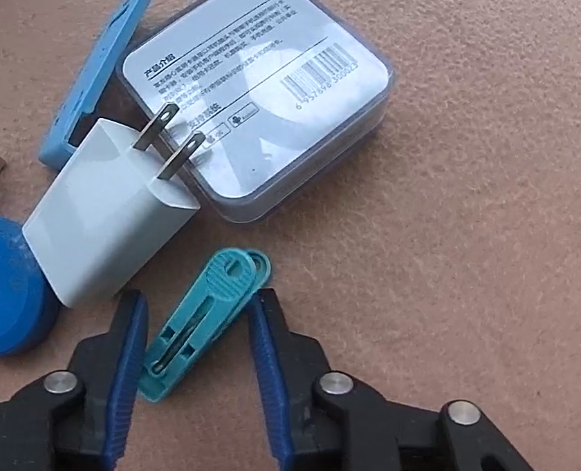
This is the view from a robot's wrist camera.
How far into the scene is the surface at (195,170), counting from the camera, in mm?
116 mm.
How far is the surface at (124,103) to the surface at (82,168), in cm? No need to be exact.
5 cm.
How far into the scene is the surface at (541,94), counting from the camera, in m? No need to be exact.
0.15 m.
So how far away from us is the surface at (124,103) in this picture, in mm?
147 mm.
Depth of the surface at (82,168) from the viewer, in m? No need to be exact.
0.11 m.
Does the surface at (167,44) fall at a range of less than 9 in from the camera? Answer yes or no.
Yes.
